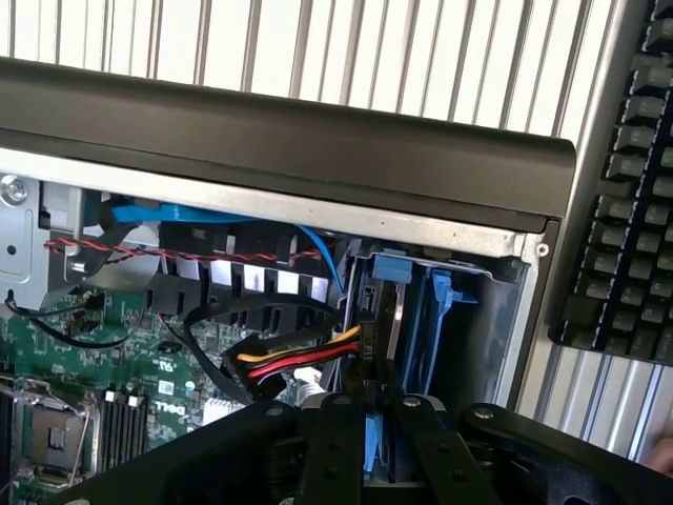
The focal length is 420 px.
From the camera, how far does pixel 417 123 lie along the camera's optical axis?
0.16 m

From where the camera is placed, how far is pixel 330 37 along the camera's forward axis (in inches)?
12.71

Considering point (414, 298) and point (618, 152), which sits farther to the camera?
point (618, 152)

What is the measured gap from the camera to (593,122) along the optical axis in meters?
0.31

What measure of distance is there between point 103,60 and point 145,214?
0.775ft

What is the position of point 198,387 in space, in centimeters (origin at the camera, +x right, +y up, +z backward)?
(-11.7, -11.1, -35.1)

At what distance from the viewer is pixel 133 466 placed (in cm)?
7.7

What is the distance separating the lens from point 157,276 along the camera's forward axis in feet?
0.84

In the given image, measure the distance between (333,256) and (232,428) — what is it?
0.15m

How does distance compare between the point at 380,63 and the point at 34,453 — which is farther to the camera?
the point at 34,453

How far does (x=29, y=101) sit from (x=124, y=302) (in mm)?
212

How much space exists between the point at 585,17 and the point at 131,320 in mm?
429

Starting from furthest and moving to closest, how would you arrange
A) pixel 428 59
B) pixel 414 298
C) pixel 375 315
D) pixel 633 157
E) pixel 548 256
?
pixel 428 59 → pixel 633 157 → pixel 414 298 → pixel 375 315 → pixel 548 256

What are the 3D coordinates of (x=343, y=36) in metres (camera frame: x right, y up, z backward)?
(0.006, 0.173, -0.322)

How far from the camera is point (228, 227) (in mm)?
233

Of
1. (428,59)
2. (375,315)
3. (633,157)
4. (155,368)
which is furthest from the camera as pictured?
(155,368)

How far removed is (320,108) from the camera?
16.2 cm

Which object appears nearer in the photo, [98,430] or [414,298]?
[414,298]

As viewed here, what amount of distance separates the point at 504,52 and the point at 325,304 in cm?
23.8

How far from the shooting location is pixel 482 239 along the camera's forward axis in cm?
15.9

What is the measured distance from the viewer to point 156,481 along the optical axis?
0.239ft

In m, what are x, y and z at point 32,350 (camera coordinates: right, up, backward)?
(-0.269, -0.083, -0.361)

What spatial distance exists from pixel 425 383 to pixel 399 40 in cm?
25.6
